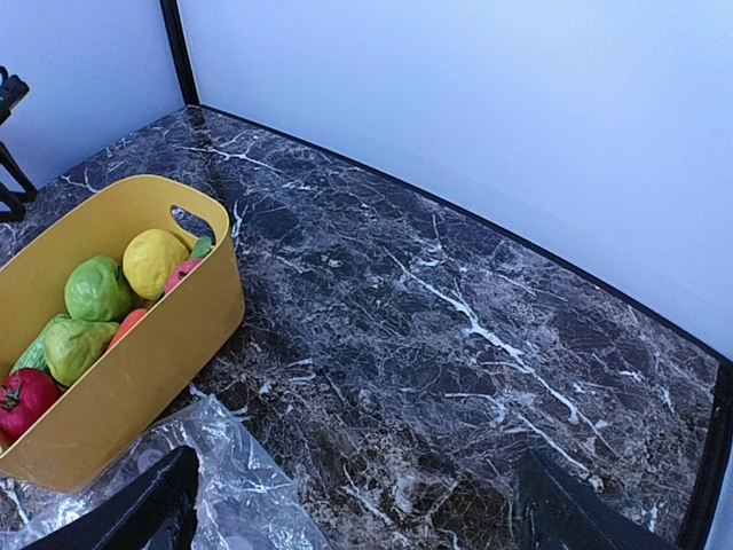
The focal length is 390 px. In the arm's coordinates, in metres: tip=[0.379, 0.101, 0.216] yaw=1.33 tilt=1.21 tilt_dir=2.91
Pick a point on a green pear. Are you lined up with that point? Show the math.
Green pear: pixel (77, 343)
Where the gripper would land, going straight down: (363, 541)
Error right in the picture ≈ -0.261 m
Error up in the picture ≈ 0.132 m
Picture right, in the arm's axes = (cos(yaw), sin(yaw)) = (cos(1.33), sin(1.33)) = (0.238, 0.971)
Picture up, in the arm's axes = (-sin(yaw), cos(yaw)) = (-0.971, 0.238)
Move = error right × picture right + error up × picture up = -0.261 × (0.238, 0.971) + 0.132 × (-0.971, 0.238) = (-0.190, -0.222) m
Target = tip + move = (0.379, 0.101) + (-0.190, -0.222) = (0.189, -0.121) m
Length of the move = √((-0.190)² + (-0.222)²) = 0.292 m
Lined up (within 0.02 m)? 0.292 ≥ 0.02, so no
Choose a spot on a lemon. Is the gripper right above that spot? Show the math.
Lemon: pixel (154, 252)
Where the gripper would land, going straight down: (363, 541)
Error right in the picture ≈ -0.209 m
Error up in the picture ≈ 0.239 m
Picture right, in the arm's axes = (cos(yaw), sin(yaw)) = (cos(1.33), sin(1.33)) = (0.238, 0.971)
Picture up, in the arm's axes = (-sin(yaw), cos(yaw)) = (-0.971, 0.238)
Move = error right × picture right + error up × picture up = -0.209 × (0.238, 0.971) + 0.239 × (-0.971, 0.238) = (-0.282, -0.146) m
Target = tip + move = (0.379, 0.101) + (-0.282, -0.146) = (0.097, -0.045) m
Length of the move = √((-0.282)² + (-0.146)²) = 0.318 m
Lined up (within 0.02 m)? 0.318 ≥ 0.02, so no
